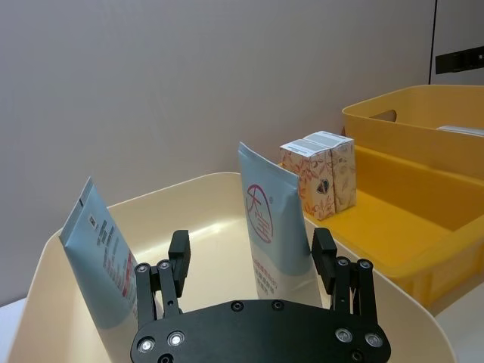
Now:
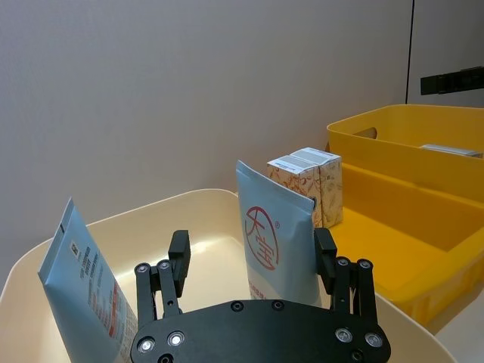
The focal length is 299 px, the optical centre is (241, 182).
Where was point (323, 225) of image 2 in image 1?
[335, 208]
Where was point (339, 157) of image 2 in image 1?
[351, 140]
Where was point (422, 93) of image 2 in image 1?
[437, 72]
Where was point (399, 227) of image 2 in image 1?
[413, 210]
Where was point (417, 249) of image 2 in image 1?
[429, 232]
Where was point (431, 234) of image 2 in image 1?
[444, 216]
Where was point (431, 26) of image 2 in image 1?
[458, 0]
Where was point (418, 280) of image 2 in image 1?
[418, 258]
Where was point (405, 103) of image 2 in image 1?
[428, 84]
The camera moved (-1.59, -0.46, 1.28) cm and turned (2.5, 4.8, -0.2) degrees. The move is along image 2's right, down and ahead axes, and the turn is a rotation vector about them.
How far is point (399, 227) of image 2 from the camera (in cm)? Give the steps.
In image 1: (413, 210)
Lens distortion: small
Without the rotation = (413, 210) rotated by (-2.5, -4.8, 0.2) degrees = (382, 222)
Parallax in x = 382 - 399 = -17 px
Pixels from centre = 382 - 241 = 141 px
Depth = (focal length * move right - pixels from centre * move ahead) / parallax = (299 * (-1.59) - 141 * 1.28) / (-17) = (-475.41 - 180.48) / (-17) = -655.89 / (-17) = 38.6 cm
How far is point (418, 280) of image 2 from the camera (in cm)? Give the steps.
In image 1: (418, 258)
Lens distortion: small
Without the rotation = (418, 258) rotated by (-2.5, -4.8, 0.2) degrees = (387, 269)
Parallax in x = 387 - 418 = -31 px
Pixels from centre = 387 - 241 = 146 px
Depth = (focal length * move right - pixels from centre * move ahead) / parallax = (299 * (-1.59) - 146 * 1.28) / (-31) = (-475.41 - 186.88) / (-31) = -662.29 / (-31) = 21.4 cm
